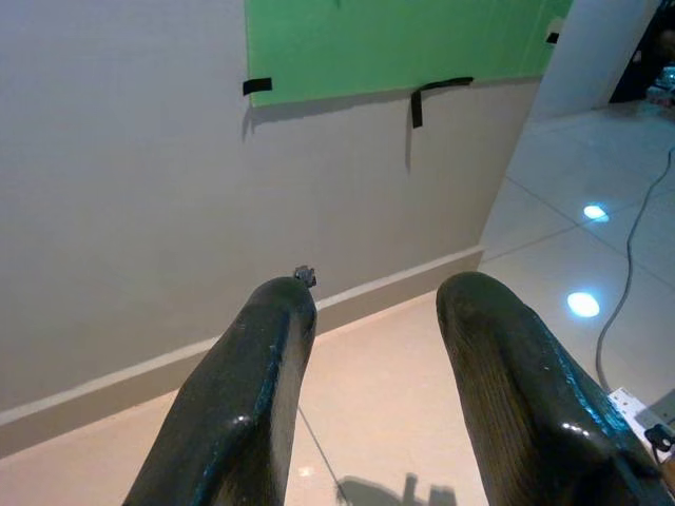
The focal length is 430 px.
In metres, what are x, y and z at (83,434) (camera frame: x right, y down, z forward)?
(-0.453, 0.315, 0.746)

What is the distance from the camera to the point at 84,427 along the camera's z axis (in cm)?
75.2

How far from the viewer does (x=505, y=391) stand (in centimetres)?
6.6

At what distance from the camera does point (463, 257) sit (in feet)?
3.430

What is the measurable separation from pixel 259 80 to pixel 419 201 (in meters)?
0.426

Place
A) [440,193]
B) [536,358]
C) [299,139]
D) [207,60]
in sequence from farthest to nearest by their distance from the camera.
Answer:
[440,193] → [299,139] → [207,60] → [536,358]

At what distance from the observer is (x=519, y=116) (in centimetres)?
85.0

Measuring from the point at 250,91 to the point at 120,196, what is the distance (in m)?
0.213

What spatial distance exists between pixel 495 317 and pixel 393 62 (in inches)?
24.16

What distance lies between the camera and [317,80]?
0.572m

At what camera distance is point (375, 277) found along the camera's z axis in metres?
0.936

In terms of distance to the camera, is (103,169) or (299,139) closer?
(103,169)

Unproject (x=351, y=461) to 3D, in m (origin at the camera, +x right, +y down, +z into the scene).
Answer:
(0.018, 0.376, 0.779)

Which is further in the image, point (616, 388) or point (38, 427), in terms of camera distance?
point (616, 388)

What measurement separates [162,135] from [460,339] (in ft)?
1.719

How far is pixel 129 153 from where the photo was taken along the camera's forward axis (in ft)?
1.689

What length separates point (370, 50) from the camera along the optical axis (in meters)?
0.582

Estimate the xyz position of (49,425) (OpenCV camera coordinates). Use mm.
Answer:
(-489, 284, 709)

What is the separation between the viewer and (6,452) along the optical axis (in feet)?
2.282

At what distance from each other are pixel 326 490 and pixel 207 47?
28.02 inches

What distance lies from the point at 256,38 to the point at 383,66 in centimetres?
19.5

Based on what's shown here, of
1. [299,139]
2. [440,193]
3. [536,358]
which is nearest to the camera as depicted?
[536,358]

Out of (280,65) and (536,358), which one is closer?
(536,358)
